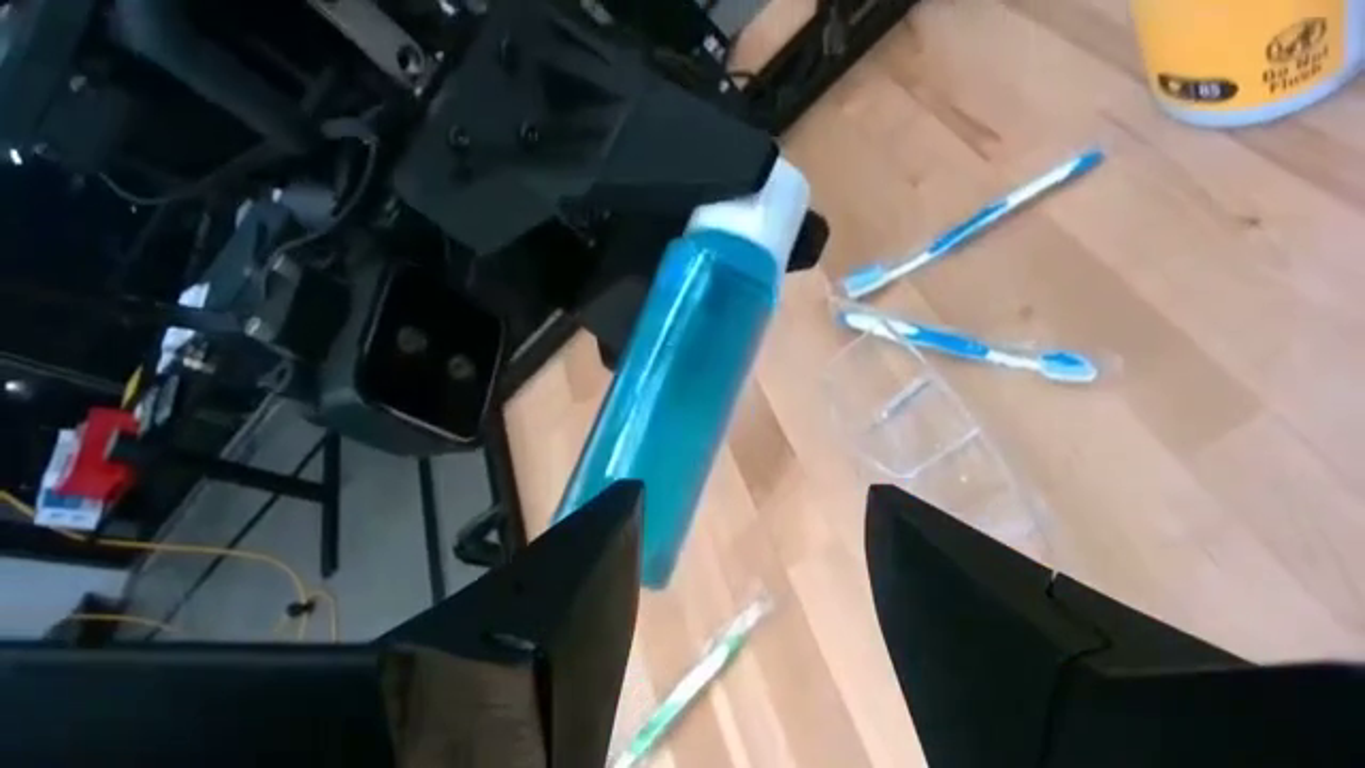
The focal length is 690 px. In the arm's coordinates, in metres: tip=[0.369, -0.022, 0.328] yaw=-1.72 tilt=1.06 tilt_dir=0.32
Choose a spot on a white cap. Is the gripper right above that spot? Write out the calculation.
White cap: at (760, 216)
Going straight down, the gripper lands at: (1148, 704)
Error right in the picture ≈ 0.006 m, after correcting for the viewing angle (in raw pixels, the point is left of the landing spot)
Error up in the picture ≈ 0.059 m
Picture right, in the arm's axes = (cos(yaw), sin(yaw)) = (cos(-1.72), sin(-1.72)) = (-0.149, -0.989)
Picture up, in the arm's axes = (-sin(yaw), cos(yaw)) = (0.989, -0.149)
Move = error right × picture right + error up × picture up = 0.006 × (-0.149, -0.989) + 0.059 × (0.989, -0.149) = (0.057, -0.015) m
Target = tip + move = (0.369, -0.022) + (0.057, -0.015) = (0.426, -0.037) m
Length of the move = √(0.057² + (-0.015)²) = 0.059 m
Lined up (within 0.02 m)? 0.059 ≥ 0.02, so no
